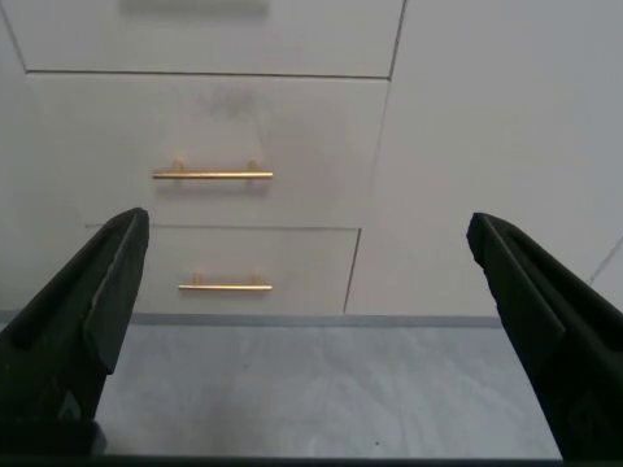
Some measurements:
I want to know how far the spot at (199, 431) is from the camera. approximately 67.0cm
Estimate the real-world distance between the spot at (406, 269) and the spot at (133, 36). approximately 51.6cm
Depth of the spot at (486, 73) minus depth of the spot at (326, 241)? approximately -17.5cm
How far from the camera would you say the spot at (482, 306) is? approximately 80.5cm
